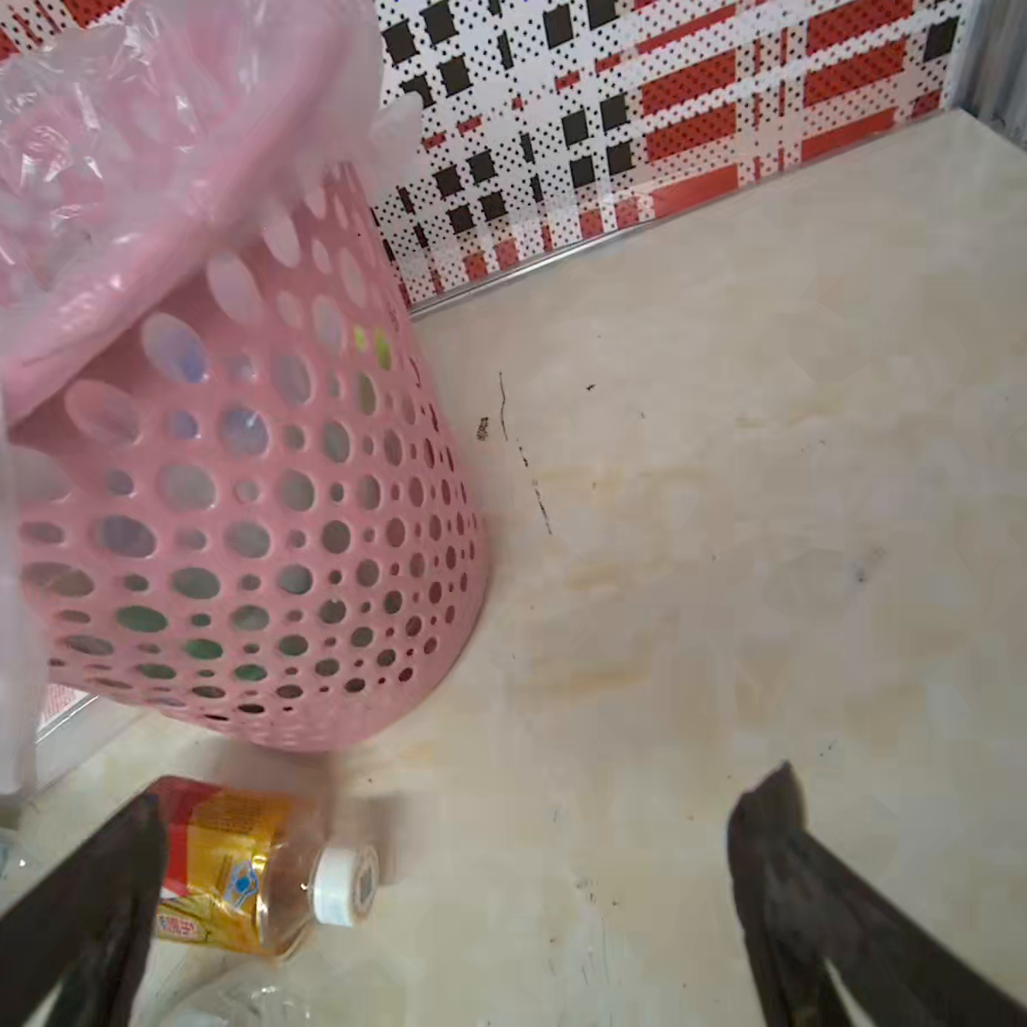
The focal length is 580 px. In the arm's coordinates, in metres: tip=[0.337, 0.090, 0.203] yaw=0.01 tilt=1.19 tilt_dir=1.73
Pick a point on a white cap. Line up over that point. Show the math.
White cap: at (344, 875)
Spot straight below the gripper: (611, 953)
Offset right in the picture: about -0.103 m
Offset up in the picture: about 0.025 m
Picture right, in the arm's axes = (cos(yaw), sin(yaw)) = (cos(0.01), sin(0.01)) = (1.000, 0.010)
Picture up, in the arm's axes = (-sin(yaw), cos(yaw)) = (-0.010, 1.000)
Move = offset right * picture right + offset up * picture up = -0.103 * (1.000, 0.010) + 0.025 * (-0.010, 1.000) = (-0.103, 0.024) m
Goal = tip + move = (0.337, 0.090) + (-0.103, 0.024) = (0.234, 0.114) m
Distance to move = sqrt((-0.103)^2 + 0.024^2) = 0.106 m
Lined up before moving (within 0.02 m)? 0.106 >= 0.02, so no
